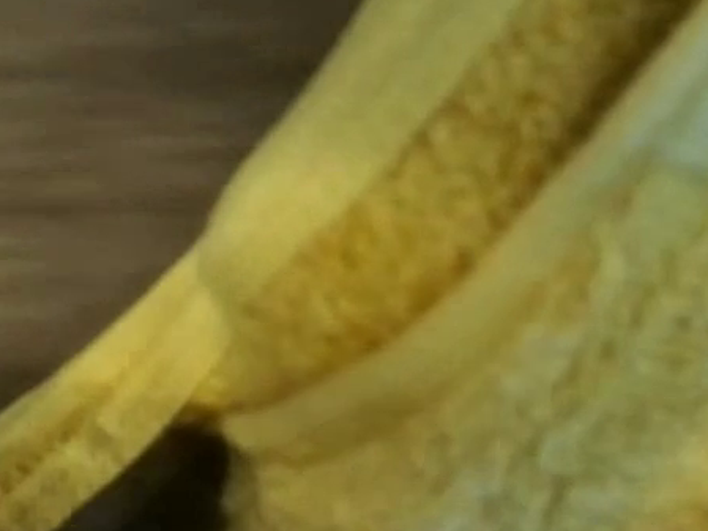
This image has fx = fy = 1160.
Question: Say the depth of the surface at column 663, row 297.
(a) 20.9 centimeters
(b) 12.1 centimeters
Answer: b

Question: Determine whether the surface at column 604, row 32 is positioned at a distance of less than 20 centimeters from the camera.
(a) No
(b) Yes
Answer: b

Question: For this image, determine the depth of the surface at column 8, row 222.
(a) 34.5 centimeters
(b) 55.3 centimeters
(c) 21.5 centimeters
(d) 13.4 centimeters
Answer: d

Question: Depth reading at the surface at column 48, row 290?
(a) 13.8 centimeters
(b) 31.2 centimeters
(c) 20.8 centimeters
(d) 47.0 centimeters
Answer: a

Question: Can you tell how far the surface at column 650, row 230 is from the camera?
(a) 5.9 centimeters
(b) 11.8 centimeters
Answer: b

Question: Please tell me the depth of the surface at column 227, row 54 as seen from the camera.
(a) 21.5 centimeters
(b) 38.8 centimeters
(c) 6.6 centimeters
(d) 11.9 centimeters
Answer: d

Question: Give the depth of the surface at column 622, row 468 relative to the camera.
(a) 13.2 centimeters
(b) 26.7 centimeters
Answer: a

